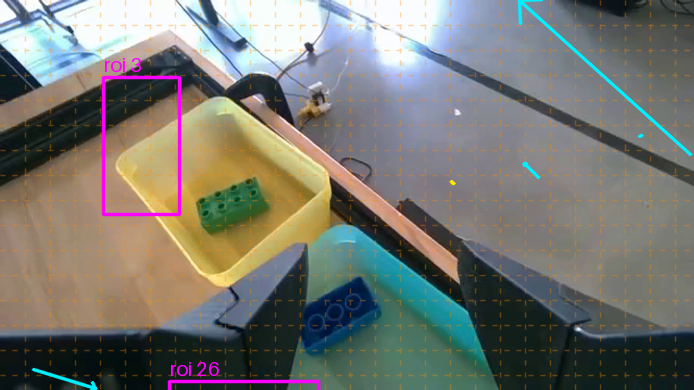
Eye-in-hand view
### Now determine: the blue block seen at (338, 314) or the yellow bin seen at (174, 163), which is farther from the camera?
yellow bin

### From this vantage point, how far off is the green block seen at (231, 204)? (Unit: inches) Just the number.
13.7

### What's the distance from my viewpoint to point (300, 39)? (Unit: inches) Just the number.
86.2

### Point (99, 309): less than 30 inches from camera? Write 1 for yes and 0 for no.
1

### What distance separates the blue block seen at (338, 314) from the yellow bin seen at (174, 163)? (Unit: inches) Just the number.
9.7

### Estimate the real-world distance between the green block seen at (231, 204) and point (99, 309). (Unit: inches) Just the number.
5.9

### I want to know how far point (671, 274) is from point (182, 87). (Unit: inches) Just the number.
59.6

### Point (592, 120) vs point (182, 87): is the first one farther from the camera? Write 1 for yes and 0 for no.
1

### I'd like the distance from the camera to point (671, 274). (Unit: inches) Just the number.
45.5

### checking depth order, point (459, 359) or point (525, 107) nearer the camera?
point (459, 359)

